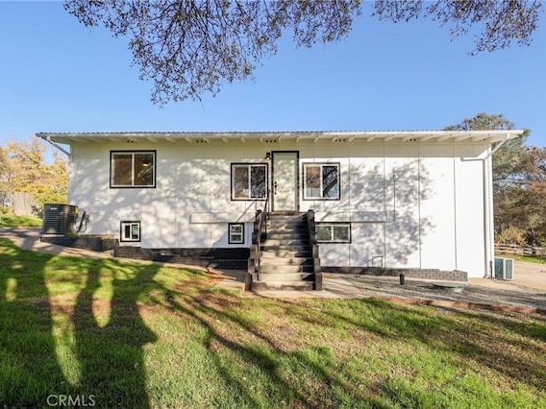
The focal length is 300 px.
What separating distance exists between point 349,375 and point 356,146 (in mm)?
8335

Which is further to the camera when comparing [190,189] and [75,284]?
[190,189]

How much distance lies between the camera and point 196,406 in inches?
93.2

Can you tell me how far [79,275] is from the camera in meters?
6.06

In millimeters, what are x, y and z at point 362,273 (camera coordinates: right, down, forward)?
(2980, 2279, 9796)

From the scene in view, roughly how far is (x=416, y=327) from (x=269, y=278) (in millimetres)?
3539

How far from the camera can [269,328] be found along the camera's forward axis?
13.6ft

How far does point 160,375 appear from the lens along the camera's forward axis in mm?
2750

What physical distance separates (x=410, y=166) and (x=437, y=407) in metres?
8.76

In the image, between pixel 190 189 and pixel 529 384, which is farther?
pixel 190 189

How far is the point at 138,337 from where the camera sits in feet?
11.7

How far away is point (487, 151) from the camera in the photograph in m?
9.78

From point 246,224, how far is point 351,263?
148 inches

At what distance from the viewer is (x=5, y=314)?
3.83 metres

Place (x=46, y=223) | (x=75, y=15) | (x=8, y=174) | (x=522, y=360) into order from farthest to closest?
(x=8, y=174), (x=46, y=223), (x=75, y=15), (x=522, y=360)

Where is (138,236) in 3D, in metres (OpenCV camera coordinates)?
(-4.58, 1.10, 10.11)

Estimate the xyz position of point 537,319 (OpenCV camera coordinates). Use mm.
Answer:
(4428, 1921, 4940)

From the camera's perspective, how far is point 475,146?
9.87 metres

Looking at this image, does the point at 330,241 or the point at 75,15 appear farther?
the point at 330,241

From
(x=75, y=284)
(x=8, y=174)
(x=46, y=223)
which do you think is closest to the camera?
(x=75, y=284)

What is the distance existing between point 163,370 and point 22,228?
596 inches

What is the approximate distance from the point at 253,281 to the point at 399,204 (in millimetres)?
5985

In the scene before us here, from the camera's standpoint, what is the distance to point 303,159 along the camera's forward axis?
33.5 feet
